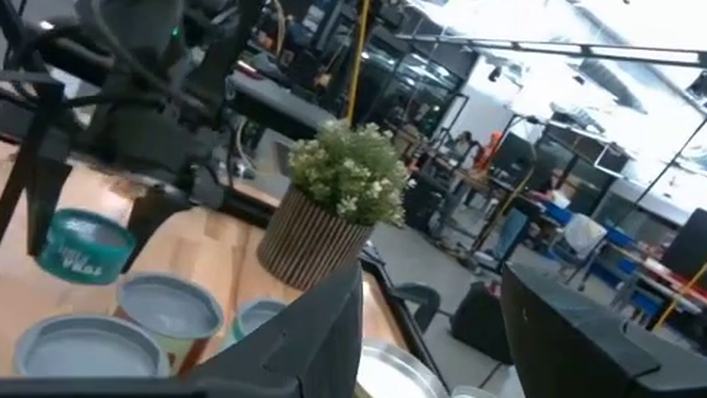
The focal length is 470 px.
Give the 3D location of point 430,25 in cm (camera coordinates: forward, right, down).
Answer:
(480.6, 80.4, -179.1)

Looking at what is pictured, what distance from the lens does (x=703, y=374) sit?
0.054 meters

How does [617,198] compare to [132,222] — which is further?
[617,198]

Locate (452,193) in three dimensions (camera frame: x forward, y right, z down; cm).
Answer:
(471.1, 100.9, -5.1)

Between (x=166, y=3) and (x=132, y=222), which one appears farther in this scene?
(x=132, y=222)

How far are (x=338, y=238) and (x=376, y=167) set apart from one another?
0.335 ft

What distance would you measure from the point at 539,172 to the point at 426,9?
201.6cm

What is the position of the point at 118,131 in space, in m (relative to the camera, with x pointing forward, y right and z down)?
(0.346, -0.164, -0.048)

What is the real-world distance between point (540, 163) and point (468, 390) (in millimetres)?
4475

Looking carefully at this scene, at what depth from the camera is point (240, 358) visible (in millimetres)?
63

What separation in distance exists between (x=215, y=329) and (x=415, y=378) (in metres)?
0.122

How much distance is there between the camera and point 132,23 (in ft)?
1.109

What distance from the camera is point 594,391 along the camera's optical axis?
67 mm

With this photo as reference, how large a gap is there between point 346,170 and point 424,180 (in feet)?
13.946

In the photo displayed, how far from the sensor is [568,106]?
182.51 inches

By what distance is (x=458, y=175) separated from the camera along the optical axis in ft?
15.346

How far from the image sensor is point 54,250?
0.344 m

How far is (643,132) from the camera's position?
14.739ft

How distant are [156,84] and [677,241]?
3.027m

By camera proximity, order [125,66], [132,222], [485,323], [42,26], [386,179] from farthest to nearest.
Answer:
[485,323] → [42,26] → [386,179] → [132,222] → [125,66]

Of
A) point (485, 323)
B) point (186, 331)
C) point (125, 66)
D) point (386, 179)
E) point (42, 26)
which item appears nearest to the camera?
point (186, 331)

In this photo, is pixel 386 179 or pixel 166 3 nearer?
pixel 166 3

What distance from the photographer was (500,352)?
9.351 feet
